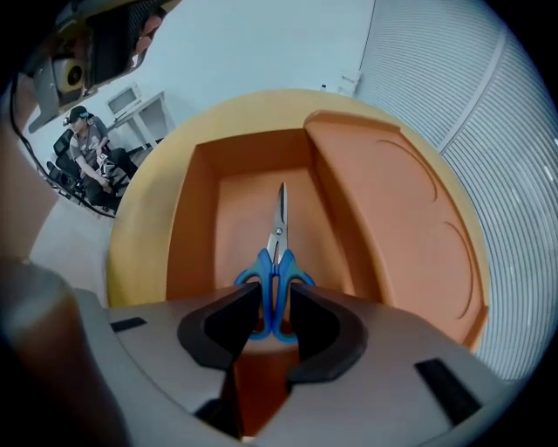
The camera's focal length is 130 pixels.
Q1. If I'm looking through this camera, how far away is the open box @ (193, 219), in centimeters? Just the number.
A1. 11.1

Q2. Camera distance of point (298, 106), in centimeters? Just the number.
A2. 30.2

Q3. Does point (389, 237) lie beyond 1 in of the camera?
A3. Yep

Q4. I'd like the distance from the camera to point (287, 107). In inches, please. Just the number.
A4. 11.6

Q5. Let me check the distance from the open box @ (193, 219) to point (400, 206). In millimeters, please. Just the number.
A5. 172

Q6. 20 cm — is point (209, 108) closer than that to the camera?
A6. Nope

